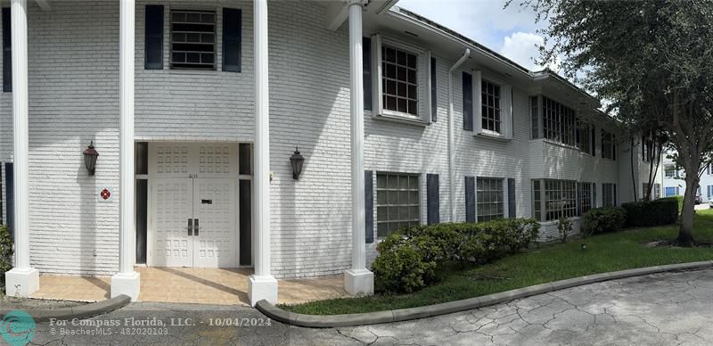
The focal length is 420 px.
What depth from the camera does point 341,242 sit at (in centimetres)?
879

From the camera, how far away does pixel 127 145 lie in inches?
254

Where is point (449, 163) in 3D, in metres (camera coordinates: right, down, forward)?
(2.50, -0.25, 11.16)

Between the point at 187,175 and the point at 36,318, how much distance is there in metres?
3.78

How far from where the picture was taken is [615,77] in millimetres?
10312

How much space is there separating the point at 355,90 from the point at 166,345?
15.7 feet

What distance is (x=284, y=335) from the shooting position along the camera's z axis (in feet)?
17.4

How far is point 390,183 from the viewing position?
9.91m

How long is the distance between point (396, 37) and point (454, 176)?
3957 mm

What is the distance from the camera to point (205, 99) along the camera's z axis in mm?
7852

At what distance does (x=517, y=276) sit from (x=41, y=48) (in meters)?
10.0

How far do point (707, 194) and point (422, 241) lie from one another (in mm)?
54677

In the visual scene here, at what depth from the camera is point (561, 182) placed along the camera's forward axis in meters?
15.8

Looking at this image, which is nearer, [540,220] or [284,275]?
[284,275]

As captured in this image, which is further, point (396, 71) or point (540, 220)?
point (540, 220)

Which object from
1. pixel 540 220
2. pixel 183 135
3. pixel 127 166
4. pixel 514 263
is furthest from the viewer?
pixel 540 220

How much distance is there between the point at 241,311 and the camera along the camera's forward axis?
6.09 meters

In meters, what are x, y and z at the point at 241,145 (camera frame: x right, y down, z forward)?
(-2.43, -0.58, 8.80)

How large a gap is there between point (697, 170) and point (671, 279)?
5572mm

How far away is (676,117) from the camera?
1084 centimetres

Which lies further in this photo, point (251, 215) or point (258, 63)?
point (251, 215)

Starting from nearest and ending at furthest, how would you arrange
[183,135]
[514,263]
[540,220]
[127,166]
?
[127,166] → [183,135] → [514,263] → [540,220]

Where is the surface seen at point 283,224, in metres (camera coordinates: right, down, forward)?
(-1.43, 1.01, 8.17)
